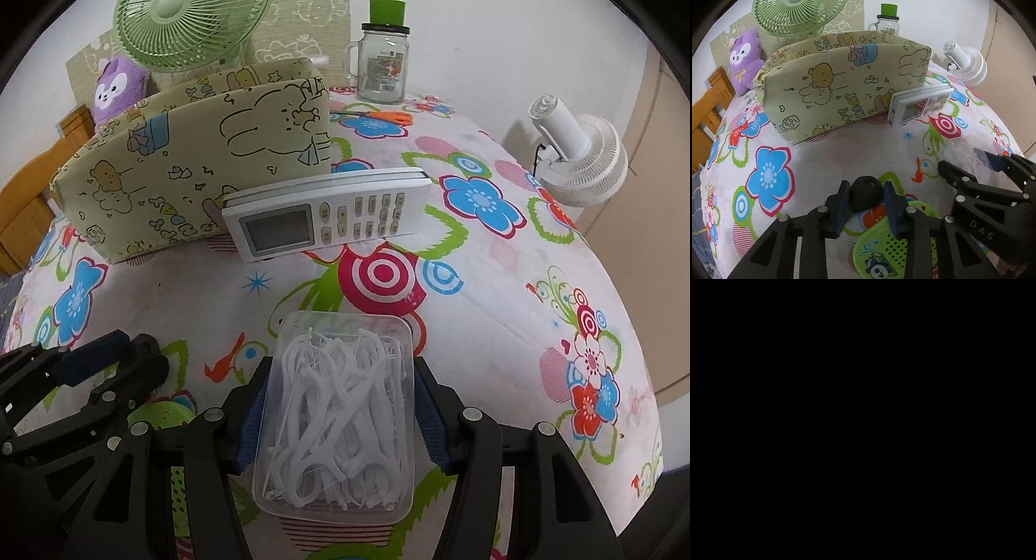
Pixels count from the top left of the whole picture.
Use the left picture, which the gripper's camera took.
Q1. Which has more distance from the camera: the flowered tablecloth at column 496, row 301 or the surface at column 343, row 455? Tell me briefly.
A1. The flowered tablecloth at column 496, row 301, by depth.

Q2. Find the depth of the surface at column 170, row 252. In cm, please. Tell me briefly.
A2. The depth is 16.7 cm.

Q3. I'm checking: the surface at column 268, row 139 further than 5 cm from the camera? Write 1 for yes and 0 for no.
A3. 1

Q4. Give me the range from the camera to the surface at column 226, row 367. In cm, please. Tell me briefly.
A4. Looks like 12.4 cm.

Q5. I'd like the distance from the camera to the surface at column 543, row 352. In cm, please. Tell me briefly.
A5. 12.6 cm.

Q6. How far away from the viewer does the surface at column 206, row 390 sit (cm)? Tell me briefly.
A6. About 11.6 cm.

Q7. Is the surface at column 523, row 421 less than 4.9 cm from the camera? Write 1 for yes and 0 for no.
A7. 0

